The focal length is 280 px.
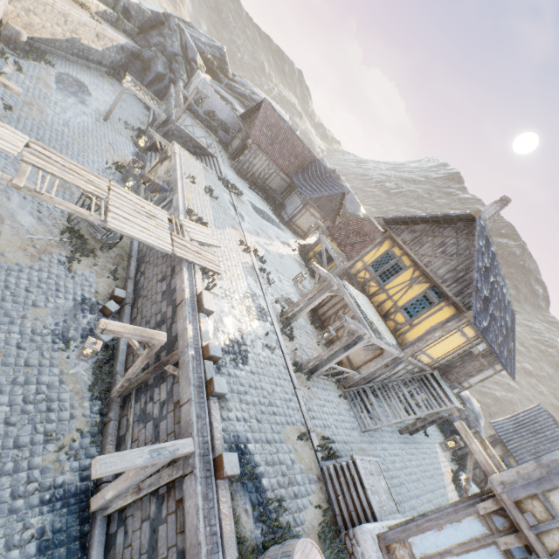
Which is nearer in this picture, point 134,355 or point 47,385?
point 47,385

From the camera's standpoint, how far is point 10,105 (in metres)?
13.2

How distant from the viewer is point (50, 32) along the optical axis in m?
19.8

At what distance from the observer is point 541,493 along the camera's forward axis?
473 centimetres

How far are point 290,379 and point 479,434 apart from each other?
5.66m

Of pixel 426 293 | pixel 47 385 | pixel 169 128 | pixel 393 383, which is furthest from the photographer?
pixel 169 128

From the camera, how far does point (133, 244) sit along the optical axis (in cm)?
1312

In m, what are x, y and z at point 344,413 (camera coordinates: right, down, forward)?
(2.62, 5.40, 11.25)

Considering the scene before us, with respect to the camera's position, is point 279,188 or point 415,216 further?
point 279,188

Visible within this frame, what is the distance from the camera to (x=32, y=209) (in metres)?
10.7

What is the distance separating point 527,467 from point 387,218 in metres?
11.4

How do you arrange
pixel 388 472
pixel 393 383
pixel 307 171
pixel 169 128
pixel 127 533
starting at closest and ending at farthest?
pixel 127 533, pixel 388 472, pixel 393 383, pixel 169 128, pixel 307 171

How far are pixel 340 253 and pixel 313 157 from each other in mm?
14976

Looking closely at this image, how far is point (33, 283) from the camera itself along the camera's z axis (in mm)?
8906

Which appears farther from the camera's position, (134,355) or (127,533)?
(134,355)

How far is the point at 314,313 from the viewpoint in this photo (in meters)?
15.5

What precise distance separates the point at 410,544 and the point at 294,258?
1670 cm

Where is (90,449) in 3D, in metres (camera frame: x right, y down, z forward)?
(-4.89, 4.39, 7.23)

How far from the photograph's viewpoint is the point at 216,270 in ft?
34.5

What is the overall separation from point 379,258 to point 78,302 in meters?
13.3

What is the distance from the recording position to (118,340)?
9570 mm

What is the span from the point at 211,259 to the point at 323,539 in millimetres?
8881

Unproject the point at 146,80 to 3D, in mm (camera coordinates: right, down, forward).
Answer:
(-13932, -20784, 29234)
